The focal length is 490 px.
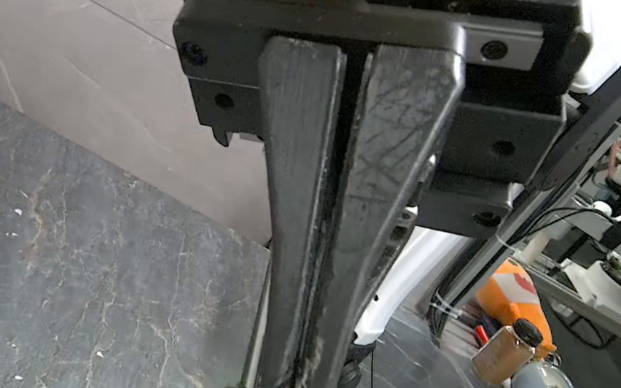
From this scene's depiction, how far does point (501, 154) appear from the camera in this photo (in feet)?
0.469

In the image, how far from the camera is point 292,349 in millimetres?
99

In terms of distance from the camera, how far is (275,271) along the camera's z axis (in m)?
0.103

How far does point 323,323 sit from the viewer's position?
0.324ft

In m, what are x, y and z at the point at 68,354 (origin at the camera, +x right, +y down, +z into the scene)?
(-0.240, 0.148, 0.457)

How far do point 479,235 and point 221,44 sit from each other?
0.096 meters

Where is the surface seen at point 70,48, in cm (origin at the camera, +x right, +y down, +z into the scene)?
(-37.1, -20.9, 71.4)

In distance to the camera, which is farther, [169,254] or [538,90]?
[169,254]

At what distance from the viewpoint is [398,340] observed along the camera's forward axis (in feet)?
2.510

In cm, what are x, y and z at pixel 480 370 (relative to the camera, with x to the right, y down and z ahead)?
(26.0, 25.7, 80.0)

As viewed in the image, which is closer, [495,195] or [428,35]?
[428,35]

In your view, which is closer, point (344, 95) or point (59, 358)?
point (344, 95)

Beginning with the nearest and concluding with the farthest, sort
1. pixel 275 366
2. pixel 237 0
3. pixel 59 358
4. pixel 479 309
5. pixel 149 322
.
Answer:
pixel 275 366 < pixel 237 0 < pixel 59 358 < pixel 149 322 < pixel 479 309

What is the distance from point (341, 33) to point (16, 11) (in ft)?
2.521

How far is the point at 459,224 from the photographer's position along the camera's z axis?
160 mm

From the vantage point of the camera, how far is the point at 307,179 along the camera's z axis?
4.19 inches

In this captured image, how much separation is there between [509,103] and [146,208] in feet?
2.050

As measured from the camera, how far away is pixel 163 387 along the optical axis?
487 millimetres

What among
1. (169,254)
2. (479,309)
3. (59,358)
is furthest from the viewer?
(479,309)

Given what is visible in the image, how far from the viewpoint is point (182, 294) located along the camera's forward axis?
597 mm

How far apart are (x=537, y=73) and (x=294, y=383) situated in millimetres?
93

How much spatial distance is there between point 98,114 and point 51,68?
0.096m

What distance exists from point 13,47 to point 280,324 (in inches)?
31.74
